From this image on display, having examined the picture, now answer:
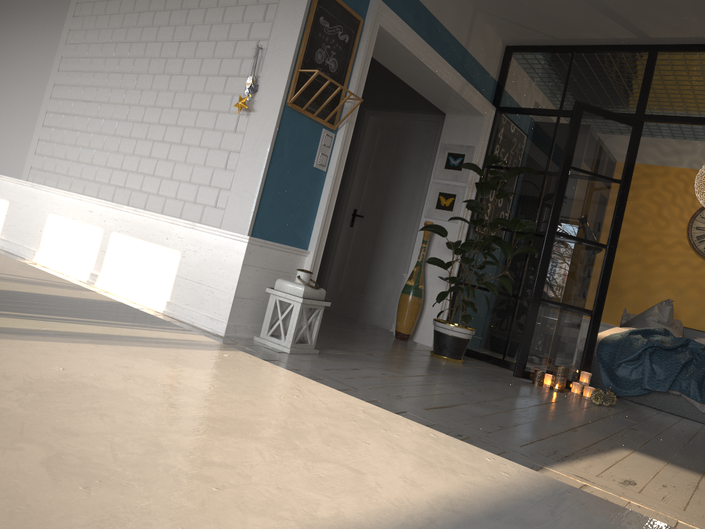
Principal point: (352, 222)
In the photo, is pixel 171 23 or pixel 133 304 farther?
pixel 171 23

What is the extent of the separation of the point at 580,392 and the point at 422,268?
1.70 meters

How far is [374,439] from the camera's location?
34 cm

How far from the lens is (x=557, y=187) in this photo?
4961mm

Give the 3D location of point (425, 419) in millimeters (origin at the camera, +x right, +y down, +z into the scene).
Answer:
(319, 865, 2678)

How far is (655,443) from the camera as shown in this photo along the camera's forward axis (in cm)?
350

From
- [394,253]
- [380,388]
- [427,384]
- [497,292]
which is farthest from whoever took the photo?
[394,253]

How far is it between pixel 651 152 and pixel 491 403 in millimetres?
5340

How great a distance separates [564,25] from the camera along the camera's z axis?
5237 millimetres

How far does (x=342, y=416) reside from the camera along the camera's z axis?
37 cm

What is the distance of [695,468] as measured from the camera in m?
3.08

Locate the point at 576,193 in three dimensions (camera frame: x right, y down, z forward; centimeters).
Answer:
(184, -24, 500)

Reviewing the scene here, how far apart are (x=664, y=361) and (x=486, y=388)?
2.06m

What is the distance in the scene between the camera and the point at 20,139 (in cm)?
530

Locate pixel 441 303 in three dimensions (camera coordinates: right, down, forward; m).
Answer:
(0.83, 0.75, 5.68)

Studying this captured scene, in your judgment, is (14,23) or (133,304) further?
(14,23)

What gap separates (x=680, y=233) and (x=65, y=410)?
26.3ft

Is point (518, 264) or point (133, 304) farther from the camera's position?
point (518, 264)

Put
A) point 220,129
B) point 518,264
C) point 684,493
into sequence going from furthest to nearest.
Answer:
point 518,264
point 220,129
point 684,493

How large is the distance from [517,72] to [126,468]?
6.07 meters

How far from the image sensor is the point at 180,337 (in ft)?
1.62

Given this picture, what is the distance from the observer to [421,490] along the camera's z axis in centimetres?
27

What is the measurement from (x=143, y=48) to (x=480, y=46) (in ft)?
9.54
